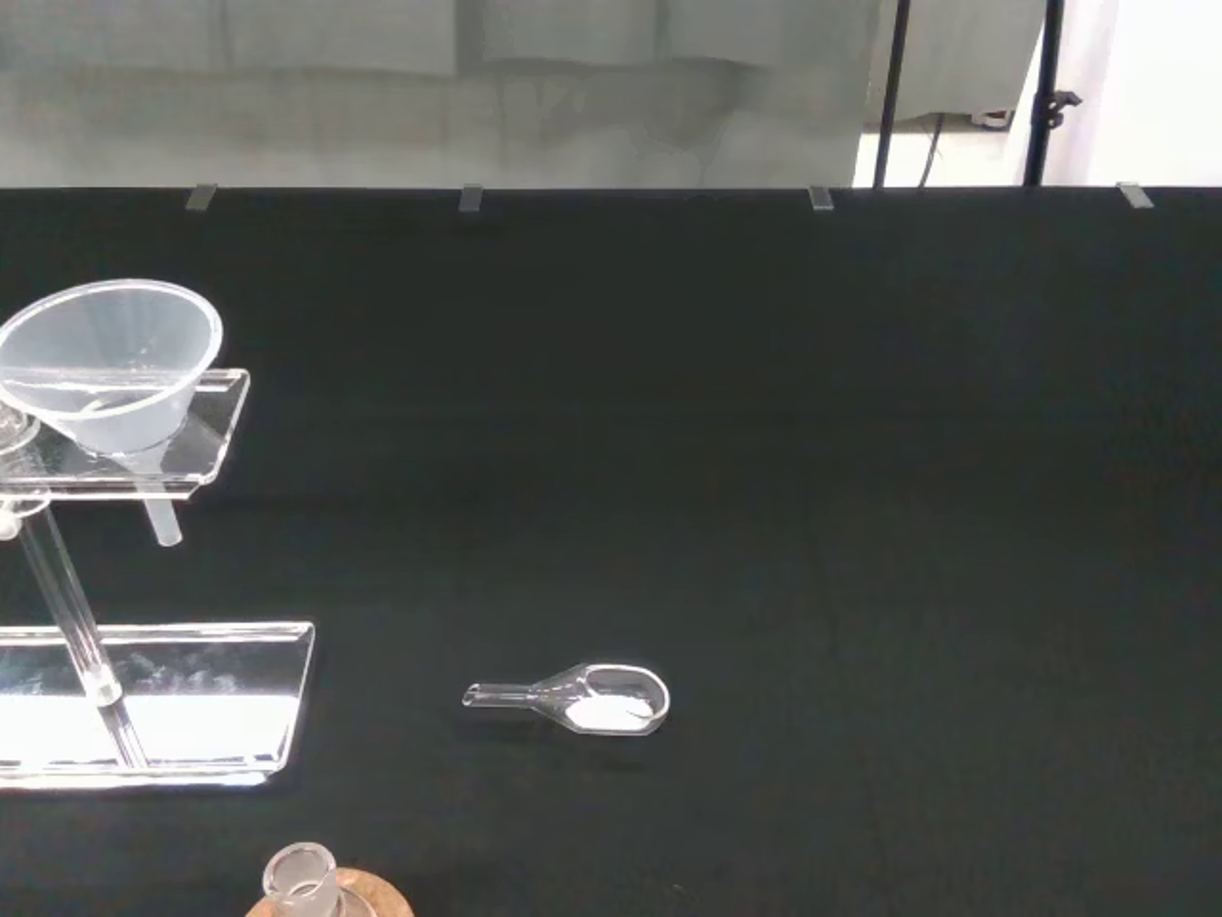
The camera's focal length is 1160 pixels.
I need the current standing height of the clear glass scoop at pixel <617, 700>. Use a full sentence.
The clear glass scoop at pixel <617, 700> stands 0.8 inches high.
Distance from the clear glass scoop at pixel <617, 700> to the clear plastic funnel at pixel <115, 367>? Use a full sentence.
The estimated distance from the clear glass scoop at pixel <617, 700> to the clear plastic funnel at pixel <115, 367> is 11.4 inches.
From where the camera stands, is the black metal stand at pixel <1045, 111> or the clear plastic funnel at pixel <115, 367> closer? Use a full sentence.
Of the black metal stand at pixel <1045, 111> and the clear plastic funnel at pixel <115, 367>, the shallower in depth is the clear plastic funnel.
